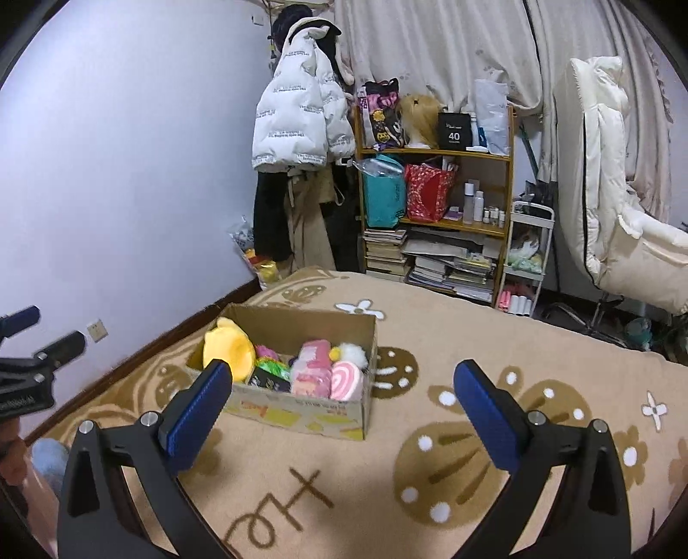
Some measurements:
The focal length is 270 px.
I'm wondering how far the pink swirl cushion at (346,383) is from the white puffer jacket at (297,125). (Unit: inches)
36.0
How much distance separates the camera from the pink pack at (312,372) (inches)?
12.7
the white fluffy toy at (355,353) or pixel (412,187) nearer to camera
white fluffy toy at (355,353)
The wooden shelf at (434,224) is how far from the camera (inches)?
43.2
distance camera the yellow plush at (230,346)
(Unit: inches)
13.3
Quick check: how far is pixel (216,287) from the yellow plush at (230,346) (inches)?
43.9
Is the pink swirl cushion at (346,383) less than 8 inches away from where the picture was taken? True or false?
False
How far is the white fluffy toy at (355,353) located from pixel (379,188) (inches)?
34.7
